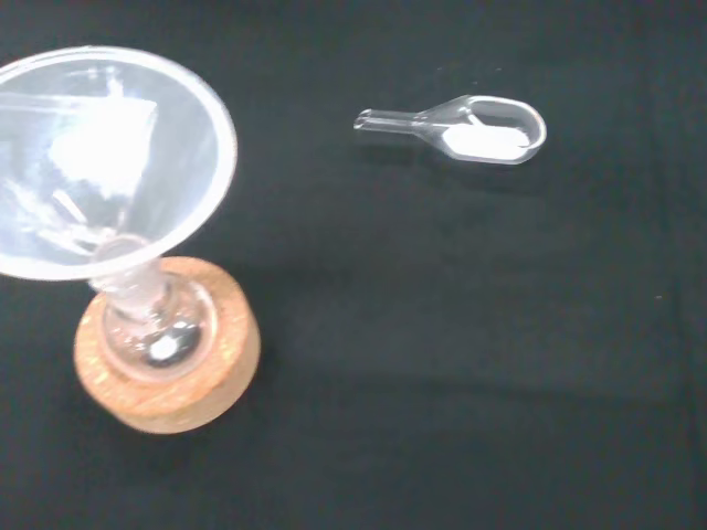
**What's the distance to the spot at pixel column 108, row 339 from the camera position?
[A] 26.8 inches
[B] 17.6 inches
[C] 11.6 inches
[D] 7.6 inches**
C

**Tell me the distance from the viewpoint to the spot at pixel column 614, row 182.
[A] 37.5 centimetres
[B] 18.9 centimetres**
A

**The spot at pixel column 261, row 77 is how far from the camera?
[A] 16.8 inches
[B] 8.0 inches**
A

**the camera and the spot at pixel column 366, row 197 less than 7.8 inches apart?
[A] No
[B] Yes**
A

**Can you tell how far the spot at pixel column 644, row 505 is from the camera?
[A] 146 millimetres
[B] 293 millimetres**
B

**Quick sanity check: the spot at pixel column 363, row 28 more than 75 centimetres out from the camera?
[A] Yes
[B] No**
B

